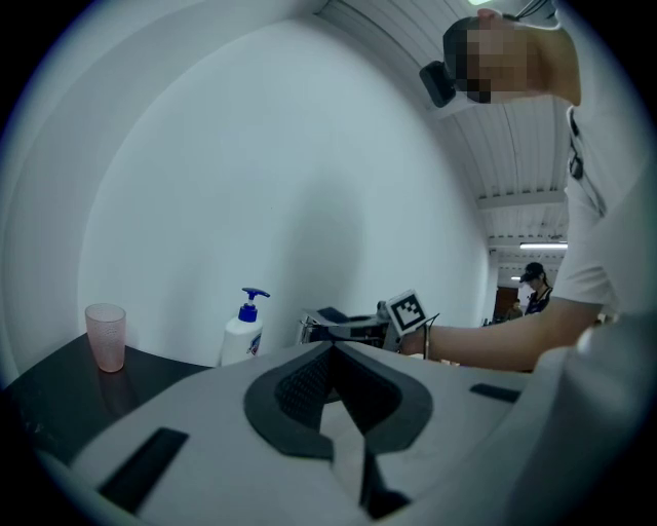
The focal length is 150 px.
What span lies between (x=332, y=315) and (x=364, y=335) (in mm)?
78

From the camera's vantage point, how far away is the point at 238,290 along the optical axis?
0.30 m

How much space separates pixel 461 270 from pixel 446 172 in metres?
0.83

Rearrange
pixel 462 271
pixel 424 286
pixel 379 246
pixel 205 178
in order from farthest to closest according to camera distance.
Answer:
pixel 462 271 → pixel 424 286 → pixel 379 246 → pixel 205 178

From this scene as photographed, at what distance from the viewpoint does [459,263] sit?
1052 mm

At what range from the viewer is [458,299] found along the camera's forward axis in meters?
1.09

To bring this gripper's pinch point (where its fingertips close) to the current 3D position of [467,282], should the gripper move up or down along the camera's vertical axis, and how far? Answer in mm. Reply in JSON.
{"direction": "down", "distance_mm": 139}

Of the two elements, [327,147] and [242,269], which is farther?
[327,147]

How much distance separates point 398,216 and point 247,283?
58.4cm

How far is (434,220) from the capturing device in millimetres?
778

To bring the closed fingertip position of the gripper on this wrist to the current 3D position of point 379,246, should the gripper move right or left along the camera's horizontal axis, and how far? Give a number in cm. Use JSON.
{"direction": "right", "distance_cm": 16.2}

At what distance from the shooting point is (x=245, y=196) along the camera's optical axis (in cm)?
30.5

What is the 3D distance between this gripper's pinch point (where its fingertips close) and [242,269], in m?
0.28

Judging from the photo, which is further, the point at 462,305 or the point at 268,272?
the point at 462,305

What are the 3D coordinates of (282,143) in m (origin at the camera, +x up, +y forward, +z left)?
(0.315, 0.338, 0.126)

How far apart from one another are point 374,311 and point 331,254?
0.865 feet

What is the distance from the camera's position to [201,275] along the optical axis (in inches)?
10.32

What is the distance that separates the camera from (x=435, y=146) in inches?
34.95

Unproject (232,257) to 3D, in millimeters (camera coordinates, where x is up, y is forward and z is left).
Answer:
(12, 296, 208)

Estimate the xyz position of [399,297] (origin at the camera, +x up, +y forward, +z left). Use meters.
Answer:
(-0.062, 0.264, -0.125)

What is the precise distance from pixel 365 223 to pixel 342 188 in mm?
134

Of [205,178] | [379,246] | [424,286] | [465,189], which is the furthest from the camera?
[465,189]

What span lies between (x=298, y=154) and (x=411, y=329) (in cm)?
48.5

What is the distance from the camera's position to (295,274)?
37.1cm

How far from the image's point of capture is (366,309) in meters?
0.50

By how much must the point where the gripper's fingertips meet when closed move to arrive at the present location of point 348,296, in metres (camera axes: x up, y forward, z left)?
(-0.047, 0.346, -0.046)

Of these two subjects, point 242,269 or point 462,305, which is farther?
point 462,305
